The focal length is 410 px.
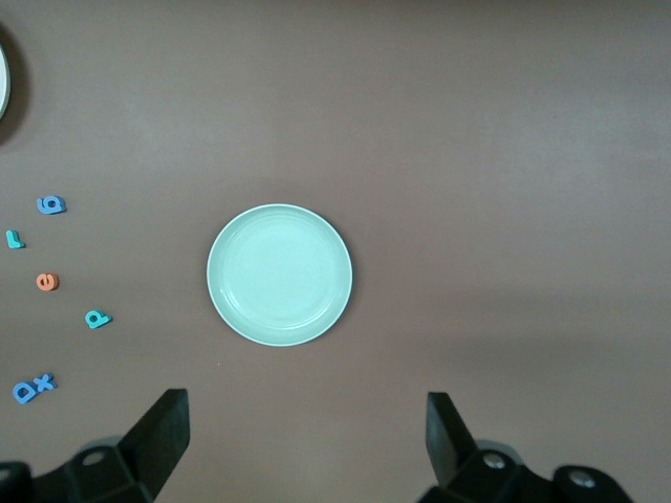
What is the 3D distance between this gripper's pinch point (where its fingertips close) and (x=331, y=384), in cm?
45.6

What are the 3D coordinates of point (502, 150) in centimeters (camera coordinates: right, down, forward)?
(22.4, -14.0, 55.1)

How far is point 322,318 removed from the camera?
57.5 centimetres

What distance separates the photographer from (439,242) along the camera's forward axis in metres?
0.57

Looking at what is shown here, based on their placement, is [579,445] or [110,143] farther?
[579,445]

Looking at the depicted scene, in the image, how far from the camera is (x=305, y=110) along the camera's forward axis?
54.8 centimetres

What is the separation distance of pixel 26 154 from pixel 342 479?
0.66m

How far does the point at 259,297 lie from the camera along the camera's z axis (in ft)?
1.90

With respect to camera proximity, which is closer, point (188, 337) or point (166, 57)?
point (166, 57)

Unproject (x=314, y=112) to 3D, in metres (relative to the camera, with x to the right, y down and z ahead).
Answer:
(-0.033, -0.190, 0.548)

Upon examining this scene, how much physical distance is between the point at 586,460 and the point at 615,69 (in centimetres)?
56.2

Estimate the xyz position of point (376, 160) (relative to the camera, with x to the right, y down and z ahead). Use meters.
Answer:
(0.053, -0.126, 0.556)

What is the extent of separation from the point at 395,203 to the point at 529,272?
215 mm

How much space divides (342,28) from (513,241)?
371 millimetres

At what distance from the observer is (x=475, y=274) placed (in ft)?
1.89

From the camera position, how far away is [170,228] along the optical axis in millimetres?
575

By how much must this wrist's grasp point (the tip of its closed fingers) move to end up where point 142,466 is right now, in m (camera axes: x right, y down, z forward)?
(-0.045, 0.002, -0.048)

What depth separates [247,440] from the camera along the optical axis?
0.61 m

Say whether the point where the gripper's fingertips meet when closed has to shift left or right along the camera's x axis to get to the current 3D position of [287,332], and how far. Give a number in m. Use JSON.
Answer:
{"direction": "left", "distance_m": 0.061}

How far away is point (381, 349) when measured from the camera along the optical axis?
592 mm

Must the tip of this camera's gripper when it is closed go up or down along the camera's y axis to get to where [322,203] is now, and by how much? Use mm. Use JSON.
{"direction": "up", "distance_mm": 128}

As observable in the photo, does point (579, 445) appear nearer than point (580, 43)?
No

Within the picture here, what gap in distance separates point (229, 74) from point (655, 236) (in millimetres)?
631

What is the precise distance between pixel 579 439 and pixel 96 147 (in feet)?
2.69

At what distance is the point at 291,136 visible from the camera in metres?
0.55
